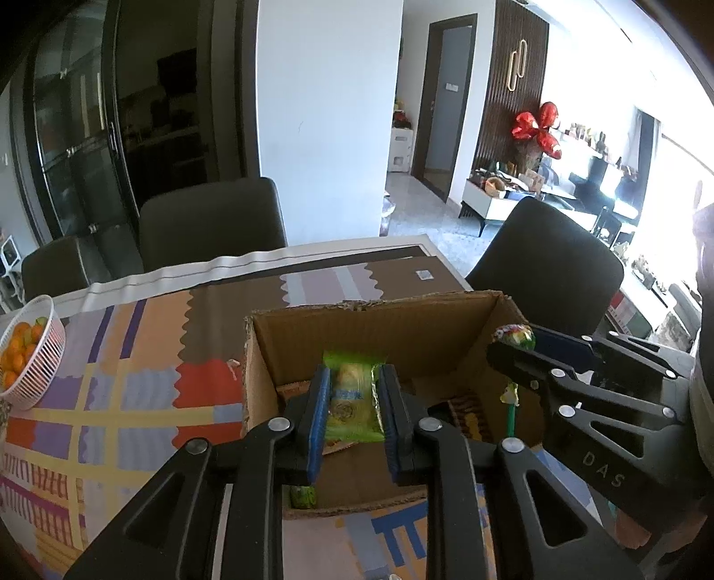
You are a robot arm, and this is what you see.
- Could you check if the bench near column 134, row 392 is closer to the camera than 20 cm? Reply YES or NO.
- NO
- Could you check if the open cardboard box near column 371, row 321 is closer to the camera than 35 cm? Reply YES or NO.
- YES
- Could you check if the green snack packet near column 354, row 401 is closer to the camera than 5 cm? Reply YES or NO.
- NO
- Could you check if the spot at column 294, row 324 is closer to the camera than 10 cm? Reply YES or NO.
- NO
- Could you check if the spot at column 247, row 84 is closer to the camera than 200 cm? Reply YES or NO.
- YES
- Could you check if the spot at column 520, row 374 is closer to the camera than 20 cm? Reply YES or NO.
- YES
